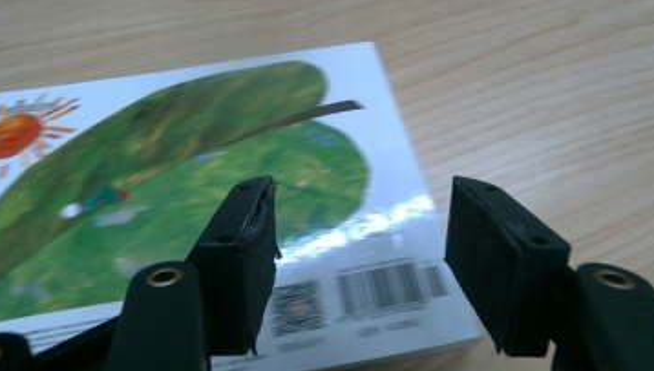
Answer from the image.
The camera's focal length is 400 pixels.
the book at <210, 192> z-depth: 145 millimetres
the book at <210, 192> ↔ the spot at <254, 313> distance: 76 millimetres
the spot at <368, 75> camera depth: 178 millimetres
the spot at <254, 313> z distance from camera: 79 millimetres
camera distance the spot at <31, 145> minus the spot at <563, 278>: 89 millimetres
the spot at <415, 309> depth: 126 millimetres
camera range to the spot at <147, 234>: 137 millimetres
